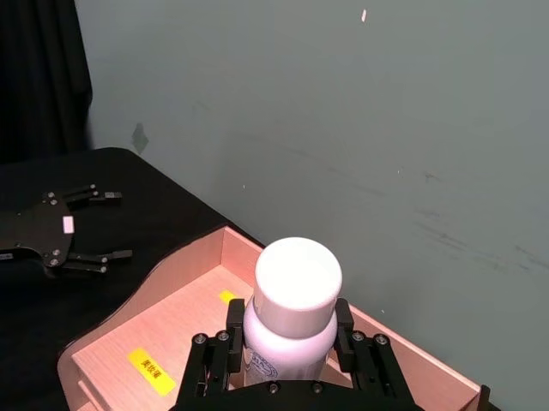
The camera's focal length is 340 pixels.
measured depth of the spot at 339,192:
46.1 cm
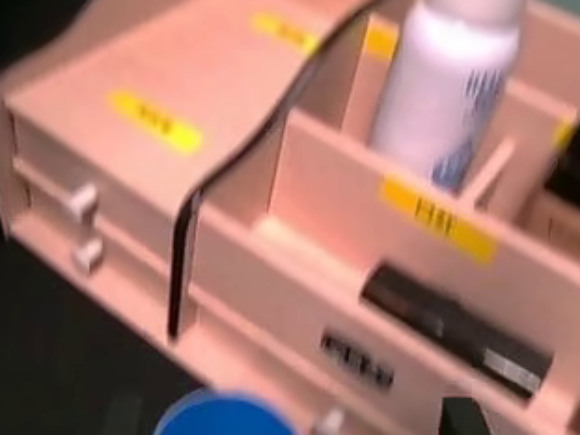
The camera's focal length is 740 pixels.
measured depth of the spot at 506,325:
29.5 cm
